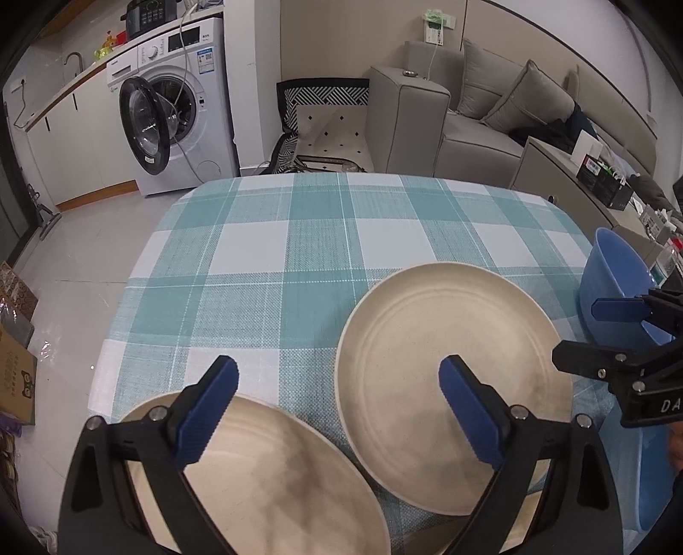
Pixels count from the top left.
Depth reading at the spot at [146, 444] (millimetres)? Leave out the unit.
46

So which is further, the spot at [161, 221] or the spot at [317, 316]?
spot at [161, 221]

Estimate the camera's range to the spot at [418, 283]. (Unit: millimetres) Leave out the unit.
212

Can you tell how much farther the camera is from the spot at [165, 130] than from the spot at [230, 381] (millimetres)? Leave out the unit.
571

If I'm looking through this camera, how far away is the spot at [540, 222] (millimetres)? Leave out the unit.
323

